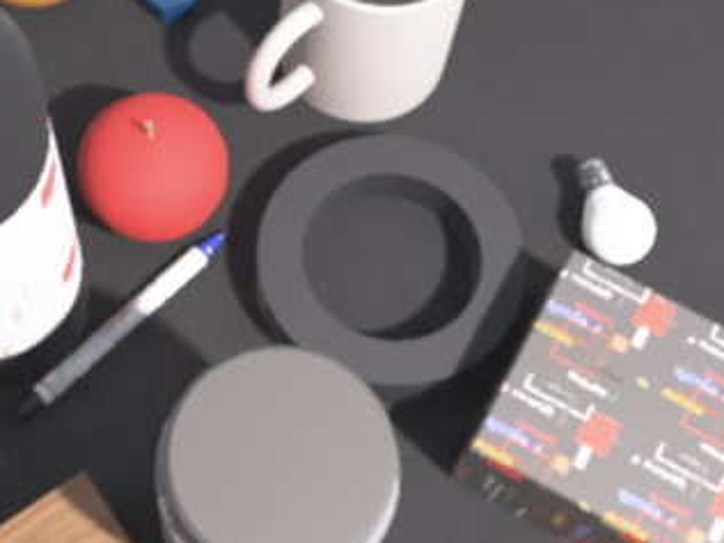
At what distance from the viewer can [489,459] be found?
518 millimetres

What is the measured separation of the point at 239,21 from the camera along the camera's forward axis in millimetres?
634

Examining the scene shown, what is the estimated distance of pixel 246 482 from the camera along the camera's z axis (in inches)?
16.49

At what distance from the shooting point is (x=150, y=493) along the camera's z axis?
1.797ft

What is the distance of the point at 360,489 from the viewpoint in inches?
16.61

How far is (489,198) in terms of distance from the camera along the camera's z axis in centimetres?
58.5

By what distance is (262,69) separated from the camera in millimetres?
549

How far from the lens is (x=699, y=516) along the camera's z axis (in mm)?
513
